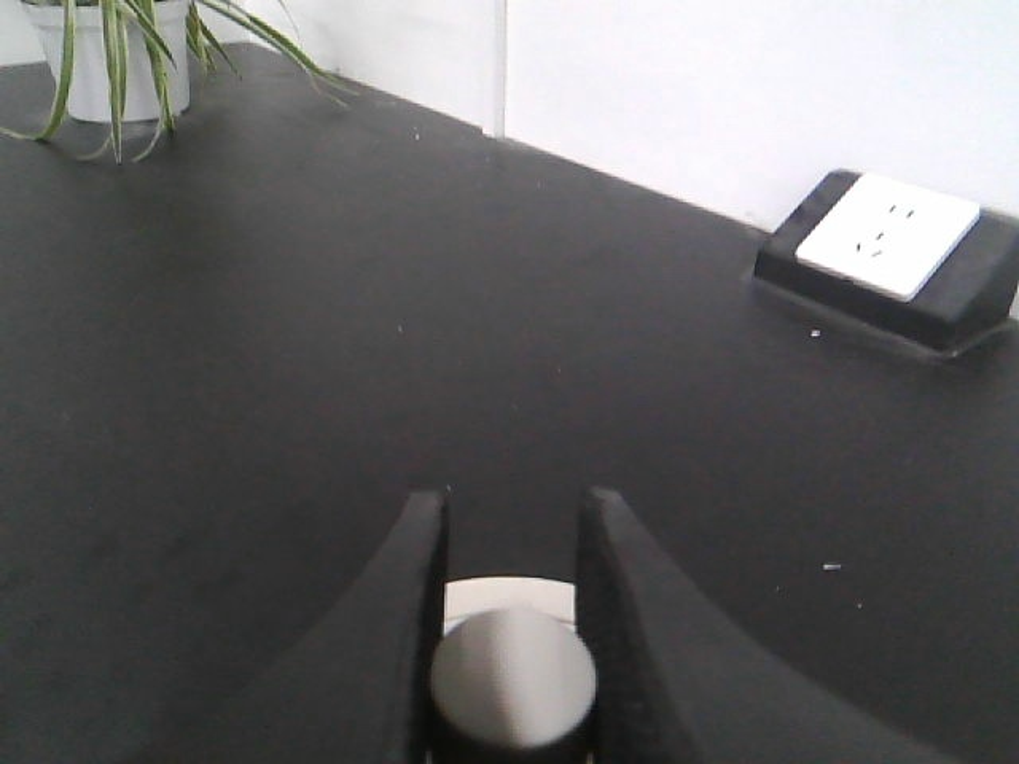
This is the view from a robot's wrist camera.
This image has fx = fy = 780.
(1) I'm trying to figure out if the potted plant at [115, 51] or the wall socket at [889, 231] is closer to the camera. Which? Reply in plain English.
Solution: The wall socket.
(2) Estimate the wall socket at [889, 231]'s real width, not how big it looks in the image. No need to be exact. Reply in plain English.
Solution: Maybe 0.08 m.
